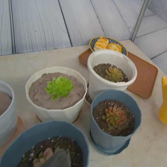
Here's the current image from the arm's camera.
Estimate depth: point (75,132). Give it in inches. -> 11.6
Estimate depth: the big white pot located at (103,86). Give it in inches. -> 15.0
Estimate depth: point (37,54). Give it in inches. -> 24.0
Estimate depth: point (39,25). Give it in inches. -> 22.8
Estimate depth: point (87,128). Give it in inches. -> 16.4
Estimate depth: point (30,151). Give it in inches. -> 12.1
